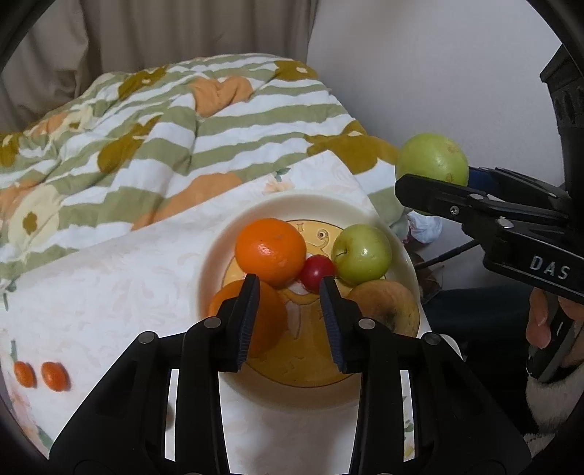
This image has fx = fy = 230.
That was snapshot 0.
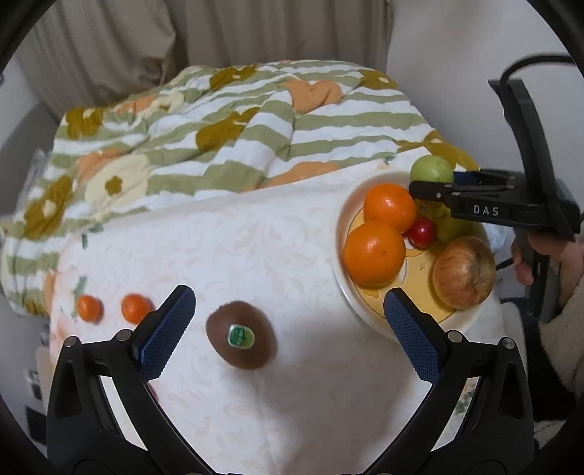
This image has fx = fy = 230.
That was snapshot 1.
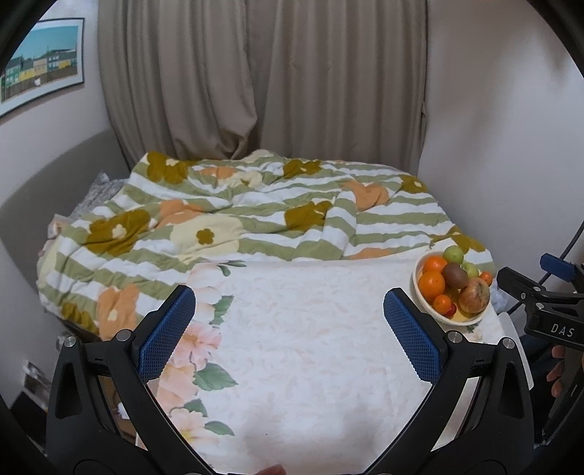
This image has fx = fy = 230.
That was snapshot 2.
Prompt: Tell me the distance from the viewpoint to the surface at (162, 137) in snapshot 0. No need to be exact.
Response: Approximately 44 cm

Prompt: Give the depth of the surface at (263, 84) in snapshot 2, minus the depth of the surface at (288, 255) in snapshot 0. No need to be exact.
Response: 100 cm

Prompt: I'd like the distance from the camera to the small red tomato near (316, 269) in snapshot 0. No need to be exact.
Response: Approximately 18 cm

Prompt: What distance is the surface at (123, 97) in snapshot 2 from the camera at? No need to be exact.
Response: Approximately 102 cm

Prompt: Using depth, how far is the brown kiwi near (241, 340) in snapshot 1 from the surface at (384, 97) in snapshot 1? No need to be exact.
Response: Approximately 87 cm

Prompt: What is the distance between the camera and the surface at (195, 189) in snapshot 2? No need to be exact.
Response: Approximately 97 cm

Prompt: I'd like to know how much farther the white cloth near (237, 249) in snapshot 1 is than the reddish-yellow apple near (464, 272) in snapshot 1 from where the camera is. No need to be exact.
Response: Approximately 9 cm

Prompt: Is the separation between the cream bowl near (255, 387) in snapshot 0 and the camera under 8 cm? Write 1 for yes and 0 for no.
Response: 0

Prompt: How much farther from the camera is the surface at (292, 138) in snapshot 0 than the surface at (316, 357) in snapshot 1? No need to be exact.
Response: 33 cm

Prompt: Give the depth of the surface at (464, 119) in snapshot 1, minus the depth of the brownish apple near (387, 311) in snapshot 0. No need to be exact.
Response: 45 cm

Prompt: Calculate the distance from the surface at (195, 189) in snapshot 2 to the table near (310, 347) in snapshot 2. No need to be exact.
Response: Approximately 88 cm

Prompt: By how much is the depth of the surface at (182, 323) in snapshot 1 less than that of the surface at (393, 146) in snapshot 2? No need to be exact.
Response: 134 cm

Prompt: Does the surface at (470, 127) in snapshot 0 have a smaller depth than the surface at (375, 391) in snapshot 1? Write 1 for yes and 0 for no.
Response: 0

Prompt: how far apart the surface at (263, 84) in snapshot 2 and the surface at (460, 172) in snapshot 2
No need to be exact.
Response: Approximately 124 cm

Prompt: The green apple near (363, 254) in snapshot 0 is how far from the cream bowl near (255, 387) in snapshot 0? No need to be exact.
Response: Approximately 14 cm

